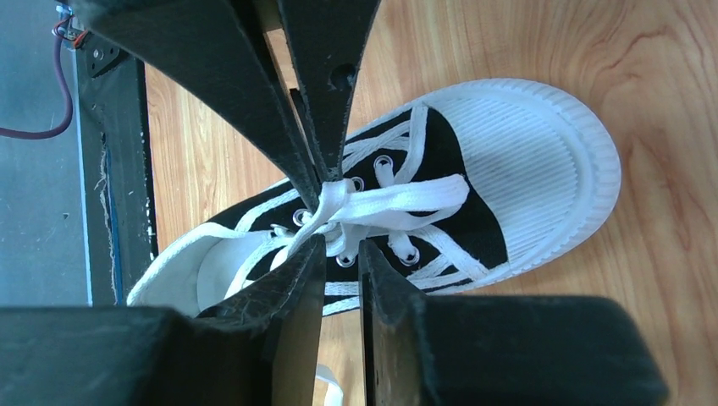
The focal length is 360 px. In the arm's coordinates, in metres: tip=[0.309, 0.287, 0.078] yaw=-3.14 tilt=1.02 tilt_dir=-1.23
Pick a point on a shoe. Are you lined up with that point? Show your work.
Shoe: at (477, 190)
Spot straight below the gripper: (347, 244)
Error right in the picture ~ 0.051 m
Error up in the picture ~ 0.021 m
Picture right, in the arm's axes = (cos(yaw), sin(yaw)) = (cos(-3.14), sin(-3.14)) = (-1.000, -0.002)
Picture up, in the arm's axes = (-sin(yaw), cos(yaw)) = (0.002, -1.000)
Move = error right * picture right + error up * picture up = 0.051 * (-1.000, -0.002) + 0.021 * (0.002, -1.000) = (-0.051, -0.021) m
Goal = tip + move = (0.309, 0.287) + (-0.051, -0.021) = (0.258, 0.266) m
Length of the move = sqrt((-0.051)**2 + (-0.021)**2) = 0.055 m
Lined up (within 0.02 m)? 0.055 >= 0.02, so no
